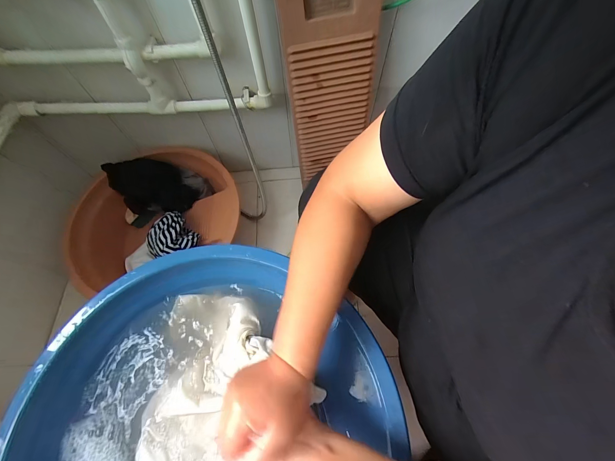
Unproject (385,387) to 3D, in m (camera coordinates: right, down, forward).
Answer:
(0.099, 0.197, 0.332)

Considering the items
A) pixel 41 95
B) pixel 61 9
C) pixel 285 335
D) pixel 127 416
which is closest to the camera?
pixel 285 335

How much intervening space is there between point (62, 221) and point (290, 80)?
0.836 metres

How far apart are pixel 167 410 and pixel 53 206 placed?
2.597 feet

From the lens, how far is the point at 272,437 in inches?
9.21

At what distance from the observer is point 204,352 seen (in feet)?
1.353

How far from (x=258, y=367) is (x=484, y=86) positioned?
31.1 cm

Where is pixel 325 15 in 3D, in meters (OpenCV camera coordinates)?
(0.033, -0.405, 0.496)

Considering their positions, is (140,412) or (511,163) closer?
(511,163)

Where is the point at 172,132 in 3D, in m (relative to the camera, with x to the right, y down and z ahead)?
(-0.410, -0.298, 0.801)

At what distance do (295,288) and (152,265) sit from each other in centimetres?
25.5

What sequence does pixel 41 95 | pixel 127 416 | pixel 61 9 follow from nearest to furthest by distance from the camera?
pixel 127 416 → pixel 61 9 → pixel 41 95

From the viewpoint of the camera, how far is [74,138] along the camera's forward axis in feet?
2.656

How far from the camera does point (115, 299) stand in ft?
1.297

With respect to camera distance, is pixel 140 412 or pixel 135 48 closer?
pixel 140 412

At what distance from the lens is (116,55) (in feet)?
1.847

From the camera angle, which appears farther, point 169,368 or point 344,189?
point 169,368

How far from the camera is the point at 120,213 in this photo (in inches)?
33.70

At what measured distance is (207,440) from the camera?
1.206 ft

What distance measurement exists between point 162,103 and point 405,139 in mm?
676

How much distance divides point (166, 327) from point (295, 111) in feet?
1.744

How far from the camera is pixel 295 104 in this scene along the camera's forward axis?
2.039 feet

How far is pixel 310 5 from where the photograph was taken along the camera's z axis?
18.56 inches
